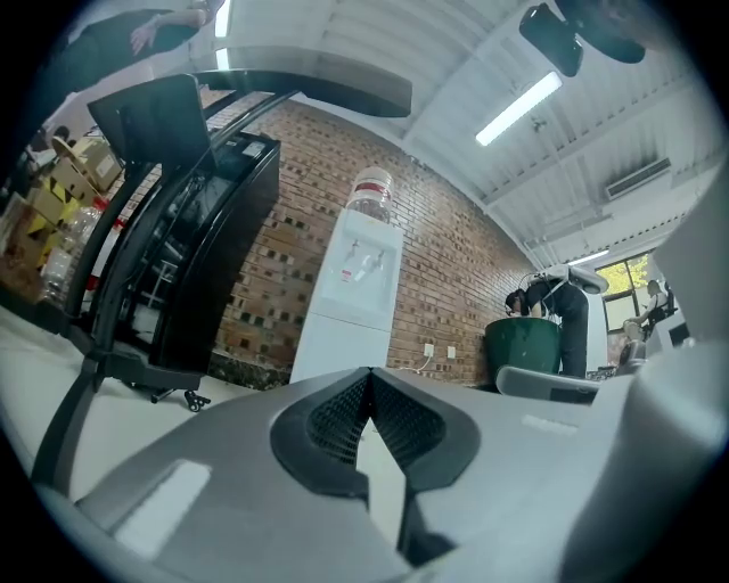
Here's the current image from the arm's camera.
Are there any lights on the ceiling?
Yes, long bright ones.

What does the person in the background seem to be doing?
The person seems to be bending over and reaching into a green bin.

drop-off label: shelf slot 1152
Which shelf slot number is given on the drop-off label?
The drop-off label gives shelf slot 1152.

Tell me which of the point at (220, 306) and the point at (497, 248) sits nearer to the lens.
The point at (220, 306)

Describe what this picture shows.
A wide-angle view past gripper jaws shows a white water cooler against a brick wall, with a black cabinet on the left and a person leaning over a green bin on the right.

Distance of the point at (220, 306) relative to the dispenser near (355, 301)?
60.7 cm

